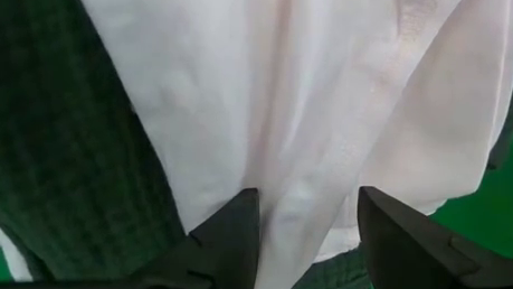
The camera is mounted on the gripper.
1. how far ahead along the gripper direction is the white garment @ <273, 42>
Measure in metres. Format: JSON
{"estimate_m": 0.020}
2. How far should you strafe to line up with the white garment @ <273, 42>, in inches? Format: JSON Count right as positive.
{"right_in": -0.4}
